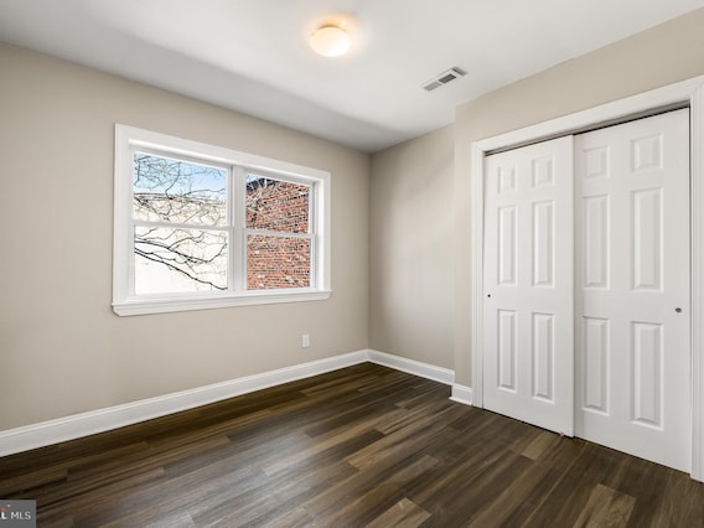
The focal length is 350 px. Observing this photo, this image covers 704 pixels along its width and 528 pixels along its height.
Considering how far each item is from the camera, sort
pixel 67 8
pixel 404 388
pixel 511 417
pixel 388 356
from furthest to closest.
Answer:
pixel 388 356, pixel 404 388, pixel 511 417, pixel 67 8

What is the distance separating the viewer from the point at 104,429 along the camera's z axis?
2486mm

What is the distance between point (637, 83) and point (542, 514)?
2.54 m

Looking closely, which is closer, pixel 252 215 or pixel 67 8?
pixel 67 8

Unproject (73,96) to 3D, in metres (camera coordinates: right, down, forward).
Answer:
(-1.96, -1.18, 2.42)

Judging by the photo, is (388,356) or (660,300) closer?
(660,300)

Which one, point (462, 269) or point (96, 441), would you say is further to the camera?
point (462, 269)

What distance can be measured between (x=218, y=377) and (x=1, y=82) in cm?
257

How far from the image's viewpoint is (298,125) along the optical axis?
3.56m

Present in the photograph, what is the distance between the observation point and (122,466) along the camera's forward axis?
6.75ft

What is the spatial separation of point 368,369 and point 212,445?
2.01 m

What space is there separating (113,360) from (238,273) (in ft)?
3.97

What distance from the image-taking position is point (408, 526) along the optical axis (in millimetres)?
1609

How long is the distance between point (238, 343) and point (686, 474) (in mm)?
3245

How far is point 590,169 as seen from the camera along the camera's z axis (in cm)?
243

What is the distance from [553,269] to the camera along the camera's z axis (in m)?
2.57

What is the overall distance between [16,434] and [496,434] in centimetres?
320

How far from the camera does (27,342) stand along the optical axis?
2247 mm

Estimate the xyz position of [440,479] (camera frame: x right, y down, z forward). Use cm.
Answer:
(50, 122, 198)

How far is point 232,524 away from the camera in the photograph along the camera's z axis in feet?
5.27

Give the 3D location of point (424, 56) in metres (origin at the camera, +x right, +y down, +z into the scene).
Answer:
(0.50, -1.43, 2.40)

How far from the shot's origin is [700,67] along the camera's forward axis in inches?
78.2

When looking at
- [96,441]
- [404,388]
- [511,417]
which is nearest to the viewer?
[96,441]
